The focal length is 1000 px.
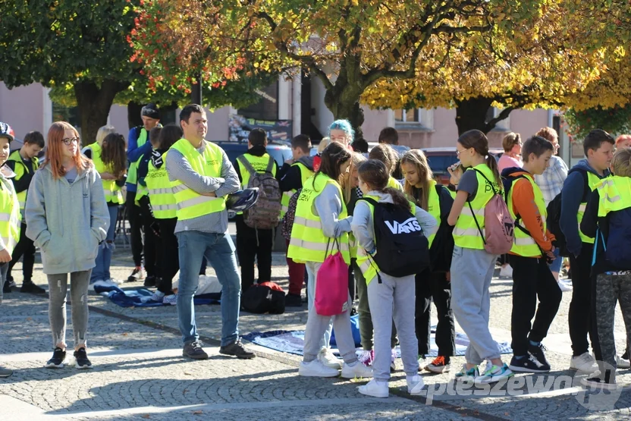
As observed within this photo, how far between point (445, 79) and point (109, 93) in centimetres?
903

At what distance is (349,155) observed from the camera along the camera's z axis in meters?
7.32

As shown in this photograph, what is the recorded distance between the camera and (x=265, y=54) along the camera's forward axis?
48.3ft

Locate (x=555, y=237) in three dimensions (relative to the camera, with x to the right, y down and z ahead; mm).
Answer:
(1842, 204, 7711)

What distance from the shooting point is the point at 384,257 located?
6566 mm

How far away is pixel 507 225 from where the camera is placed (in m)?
6.97

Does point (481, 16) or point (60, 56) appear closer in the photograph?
point (481, 16)

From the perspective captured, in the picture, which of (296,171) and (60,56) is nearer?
(296,171)

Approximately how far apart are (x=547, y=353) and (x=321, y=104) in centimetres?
3051

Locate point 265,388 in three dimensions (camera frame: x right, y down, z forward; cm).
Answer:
(-35, 122, 688)

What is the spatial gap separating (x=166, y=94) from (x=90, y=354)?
1789 cm

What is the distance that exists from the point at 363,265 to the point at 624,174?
1.89 meters

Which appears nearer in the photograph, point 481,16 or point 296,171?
point 296,171

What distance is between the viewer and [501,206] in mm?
7008

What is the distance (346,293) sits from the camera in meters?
7.13

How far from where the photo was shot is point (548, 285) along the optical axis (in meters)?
7.69

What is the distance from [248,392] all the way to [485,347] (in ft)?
5.47

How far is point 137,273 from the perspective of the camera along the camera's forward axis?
12602 millimetres

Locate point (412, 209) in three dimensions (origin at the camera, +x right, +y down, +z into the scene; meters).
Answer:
(0.66, -0.01, 6.88)

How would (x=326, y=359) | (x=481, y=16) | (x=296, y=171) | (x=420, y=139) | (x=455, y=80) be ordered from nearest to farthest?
(x=326, y=359)
(x=296, y=171)
(x=481, y=16)
(x=455, y=80)
(x=420, y=139)

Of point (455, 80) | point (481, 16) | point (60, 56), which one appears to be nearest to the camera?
point (481, 16)

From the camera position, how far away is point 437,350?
8.20 metres

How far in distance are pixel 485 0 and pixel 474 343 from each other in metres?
6.17
